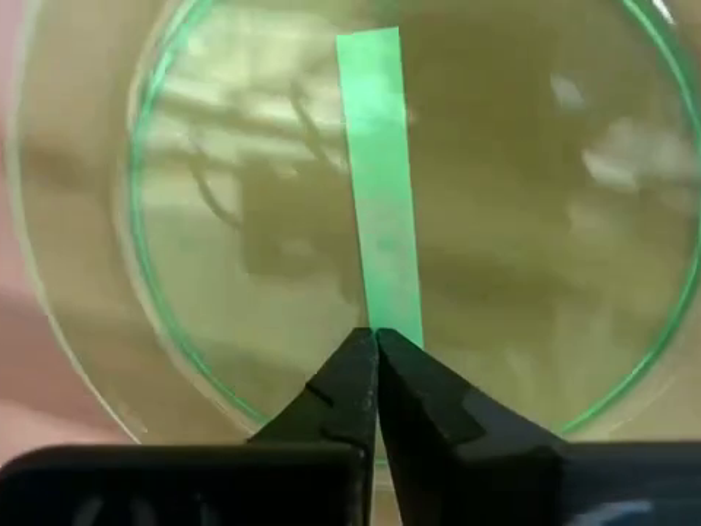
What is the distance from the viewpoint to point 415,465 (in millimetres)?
79

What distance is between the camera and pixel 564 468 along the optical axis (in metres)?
0.037

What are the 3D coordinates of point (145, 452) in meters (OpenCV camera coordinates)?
(-0.015, 0.014, 0.035)

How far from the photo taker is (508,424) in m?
0.063

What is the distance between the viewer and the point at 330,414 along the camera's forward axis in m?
0.065

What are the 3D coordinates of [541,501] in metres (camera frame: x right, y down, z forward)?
(0.016, 0.020, 0.041)

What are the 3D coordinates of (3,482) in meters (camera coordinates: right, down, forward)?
(-0.026, 0.017, 0.035)

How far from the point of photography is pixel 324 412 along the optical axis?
0.065 metres

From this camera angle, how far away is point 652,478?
3.6cm

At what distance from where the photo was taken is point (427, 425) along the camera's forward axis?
0.220ft

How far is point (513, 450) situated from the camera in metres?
0.056

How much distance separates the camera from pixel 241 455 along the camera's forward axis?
0.035 meters
